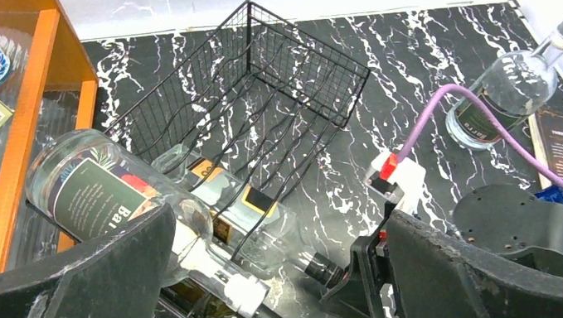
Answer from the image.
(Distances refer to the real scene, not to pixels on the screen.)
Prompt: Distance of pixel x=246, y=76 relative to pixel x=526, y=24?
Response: I'd say 62.6 centimeters.

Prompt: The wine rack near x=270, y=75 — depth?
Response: Estimated at 60.7 centimeters.

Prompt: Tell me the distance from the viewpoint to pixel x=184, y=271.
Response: Its depth is about 30.9 centimeters.

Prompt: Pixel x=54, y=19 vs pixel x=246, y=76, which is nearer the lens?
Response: Pixel x=54, y=19, I think.

